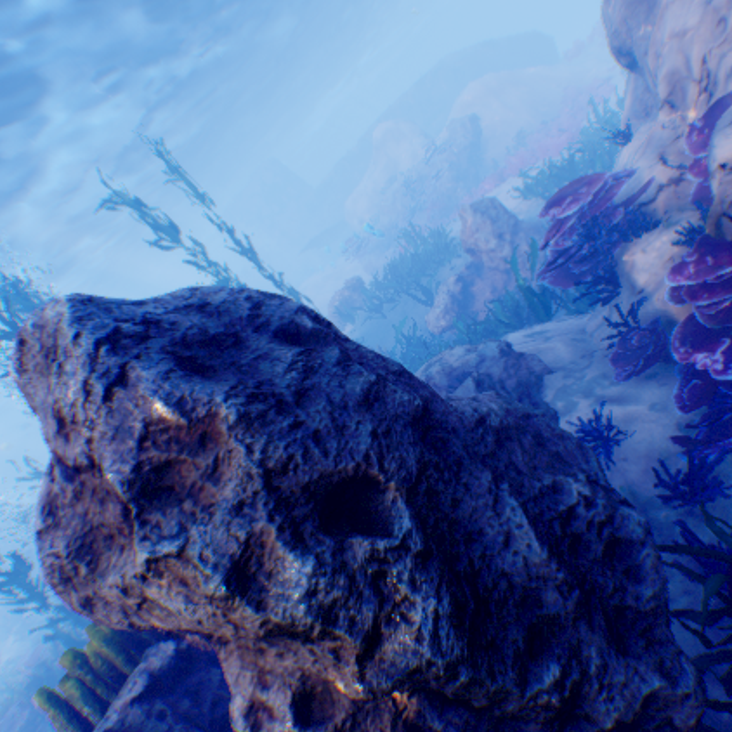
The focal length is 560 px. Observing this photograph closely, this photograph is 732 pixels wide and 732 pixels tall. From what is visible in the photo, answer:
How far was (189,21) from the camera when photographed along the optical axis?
21.2m

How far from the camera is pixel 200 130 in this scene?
3330 centimetres

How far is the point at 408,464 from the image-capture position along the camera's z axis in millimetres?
2882

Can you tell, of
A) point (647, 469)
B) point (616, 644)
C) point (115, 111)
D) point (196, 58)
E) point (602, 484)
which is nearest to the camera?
point (616, 644)

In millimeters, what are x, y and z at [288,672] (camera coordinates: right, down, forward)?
(-347, 1430, 2674)

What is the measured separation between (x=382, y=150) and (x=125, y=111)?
15.5 meters

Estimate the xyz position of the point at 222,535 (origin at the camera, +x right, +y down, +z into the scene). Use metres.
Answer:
(-0.60, 0.73, 2.48)

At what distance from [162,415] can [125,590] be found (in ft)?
2.78

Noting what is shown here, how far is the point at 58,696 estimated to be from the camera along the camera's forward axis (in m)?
4.59

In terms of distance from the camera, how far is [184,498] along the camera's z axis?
2.63 meters

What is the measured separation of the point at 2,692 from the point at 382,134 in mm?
31810

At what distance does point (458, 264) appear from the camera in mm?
17077

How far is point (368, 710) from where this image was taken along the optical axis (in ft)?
9.08

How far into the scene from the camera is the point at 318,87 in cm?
4903

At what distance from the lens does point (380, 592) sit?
2.39m

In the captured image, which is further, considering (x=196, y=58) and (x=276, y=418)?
(x=196, y=58)

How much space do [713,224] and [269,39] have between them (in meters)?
30.4

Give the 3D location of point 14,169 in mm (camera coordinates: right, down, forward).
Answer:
(-12232, -6954, 20584)

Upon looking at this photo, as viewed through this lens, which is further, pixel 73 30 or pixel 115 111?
pixel 115 111

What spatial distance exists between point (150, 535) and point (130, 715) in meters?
2.26

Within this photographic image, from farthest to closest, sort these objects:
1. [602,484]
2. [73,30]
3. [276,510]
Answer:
[73,30], [602,484], [276,510]

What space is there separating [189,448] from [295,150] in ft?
238
